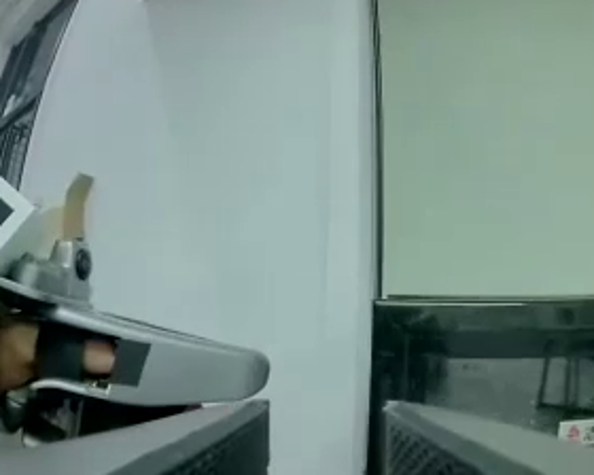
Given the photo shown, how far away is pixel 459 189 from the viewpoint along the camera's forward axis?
2.962 feet

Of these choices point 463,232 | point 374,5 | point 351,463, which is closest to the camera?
point 351,463

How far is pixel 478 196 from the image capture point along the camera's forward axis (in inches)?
34.57

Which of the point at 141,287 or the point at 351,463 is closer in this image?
the point at 351,463

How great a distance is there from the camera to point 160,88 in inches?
51.37

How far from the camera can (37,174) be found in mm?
1791

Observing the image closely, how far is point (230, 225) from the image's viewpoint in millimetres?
1032

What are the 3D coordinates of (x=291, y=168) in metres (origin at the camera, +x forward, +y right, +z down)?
(0.954, -0.017, -0.208)

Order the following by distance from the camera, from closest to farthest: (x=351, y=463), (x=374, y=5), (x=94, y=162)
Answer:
1. (x=351, y=463)
2. (x=374, y=5)
3. (x=94, y=162)

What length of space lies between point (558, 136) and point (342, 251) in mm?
782

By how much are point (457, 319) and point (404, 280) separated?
675 millimetres

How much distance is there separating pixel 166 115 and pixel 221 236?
24.53 inches

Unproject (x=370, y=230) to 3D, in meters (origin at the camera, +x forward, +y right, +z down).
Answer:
(0.934, 0.218, -0.022)

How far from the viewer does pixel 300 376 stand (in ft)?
2.816

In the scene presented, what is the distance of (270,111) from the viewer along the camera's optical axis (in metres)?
1.022

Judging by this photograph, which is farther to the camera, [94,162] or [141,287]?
[94,162]

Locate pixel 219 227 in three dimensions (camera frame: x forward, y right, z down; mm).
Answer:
(1050, -257, -32)

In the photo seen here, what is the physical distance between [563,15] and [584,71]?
24.9cm

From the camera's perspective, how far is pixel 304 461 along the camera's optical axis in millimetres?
811

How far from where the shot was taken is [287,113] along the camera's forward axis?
3.250ft

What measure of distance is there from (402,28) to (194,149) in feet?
2.965

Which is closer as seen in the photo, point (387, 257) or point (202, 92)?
point (387, 257)

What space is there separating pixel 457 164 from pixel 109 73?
5.897ft
